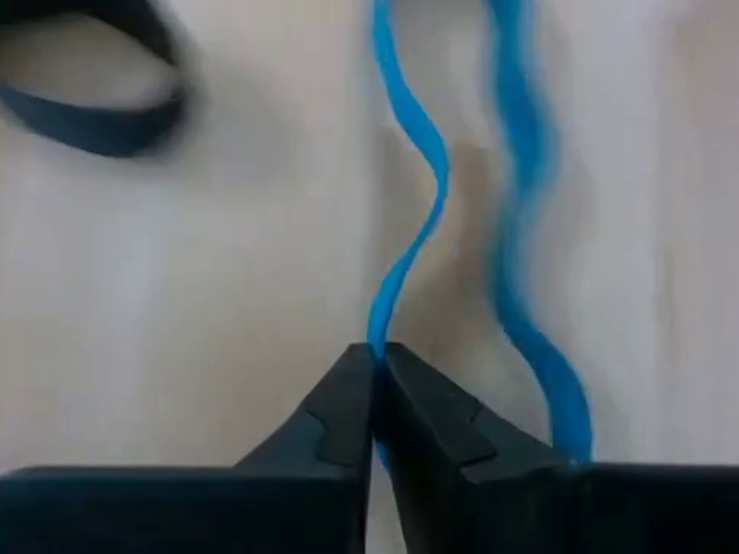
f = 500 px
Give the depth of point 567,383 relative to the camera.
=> 125mm, roughly.
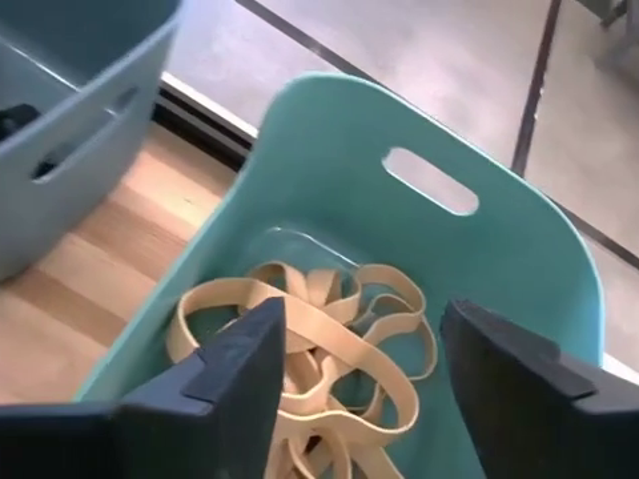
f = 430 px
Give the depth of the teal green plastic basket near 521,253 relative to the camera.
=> 240mm, roughly.
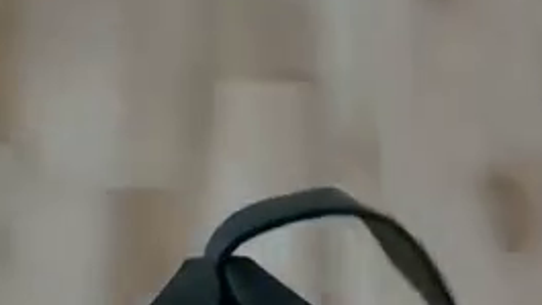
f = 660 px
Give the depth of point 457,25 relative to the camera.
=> 297mm, roughly.
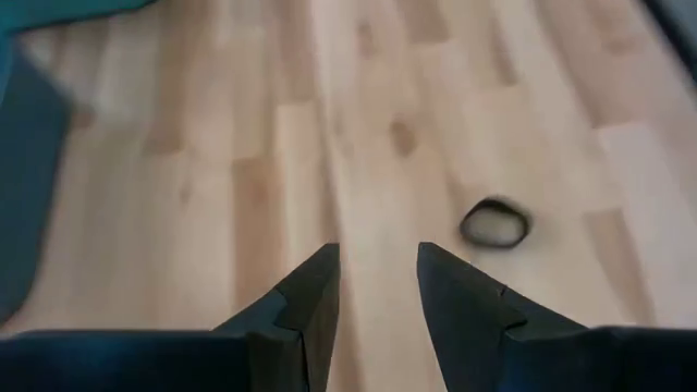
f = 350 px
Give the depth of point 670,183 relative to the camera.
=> 266mm, roughly.
